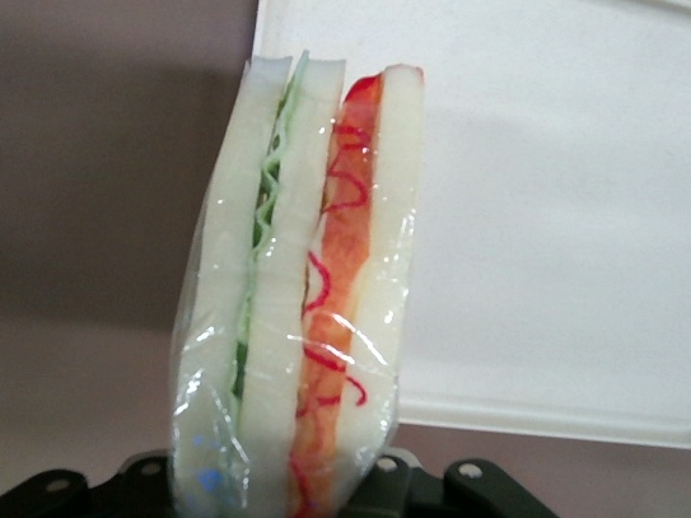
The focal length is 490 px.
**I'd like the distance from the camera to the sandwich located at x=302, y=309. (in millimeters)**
about 115 millimeters

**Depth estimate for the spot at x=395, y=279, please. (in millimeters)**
about 121 millimeters

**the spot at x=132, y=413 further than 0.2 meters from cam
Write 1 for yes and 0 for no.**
1

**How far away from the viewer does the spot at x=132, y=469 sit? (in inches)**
about 4.5 inches

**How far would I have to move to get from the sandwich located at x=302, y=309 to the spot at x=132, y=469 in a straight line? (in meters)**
about 0.054 meters

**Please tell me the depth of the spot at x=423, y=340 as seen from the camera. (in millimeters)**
about 311 millimeters

